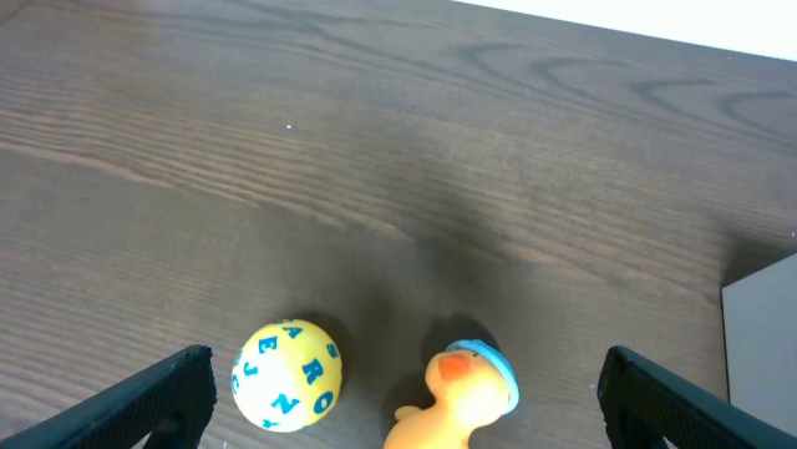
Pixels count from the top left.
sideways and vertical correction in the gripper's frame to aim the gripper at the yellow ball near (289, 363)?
6.3 cm to the left; 9.8 cm down.
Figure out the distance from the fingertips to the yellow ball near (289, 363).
Around 15.3 cm.
